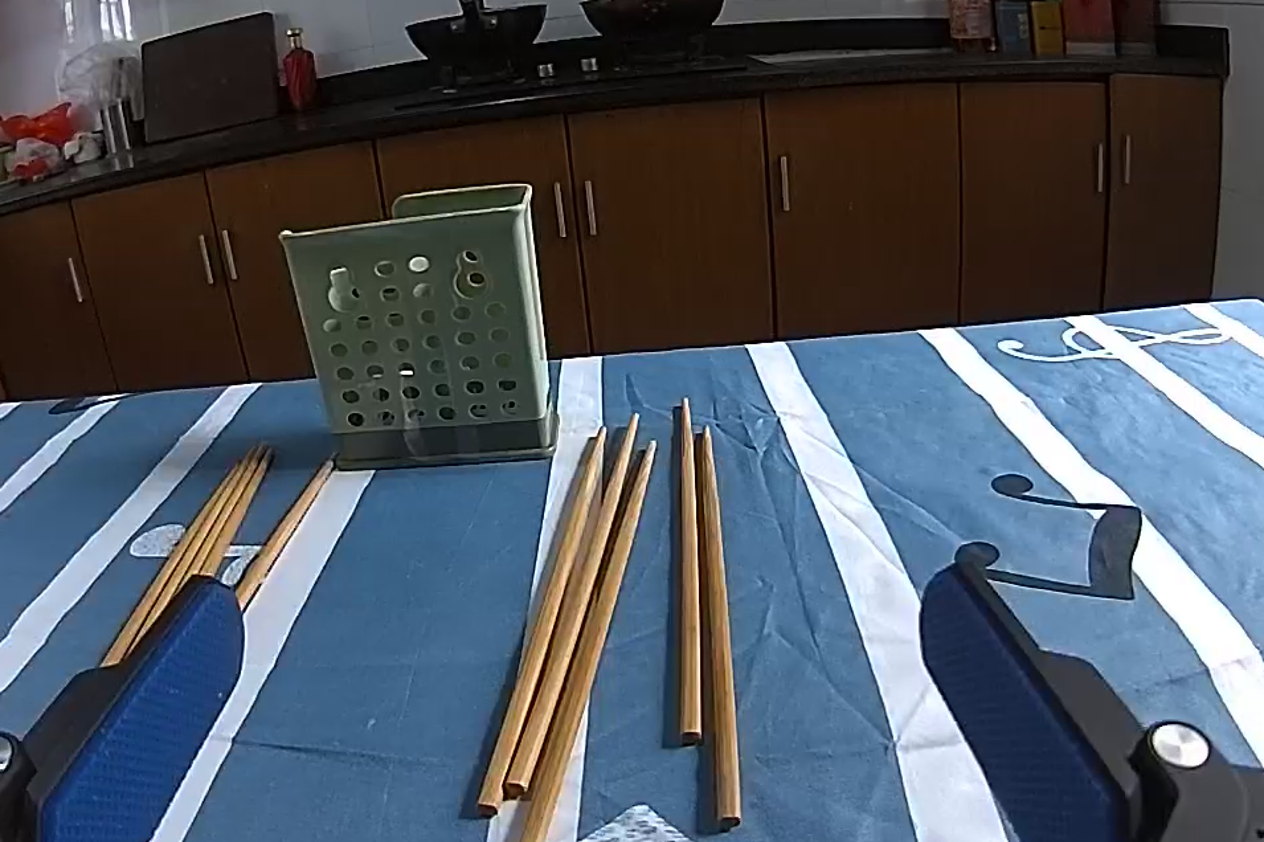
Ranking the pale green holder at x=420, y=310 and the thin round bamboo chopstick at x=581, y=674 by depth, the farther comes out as the pale green holder.
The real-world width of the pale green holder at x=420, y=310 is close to 5.1 in.
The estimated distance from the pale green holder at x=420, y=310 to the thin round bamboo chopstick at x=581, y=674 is 8.4 in.
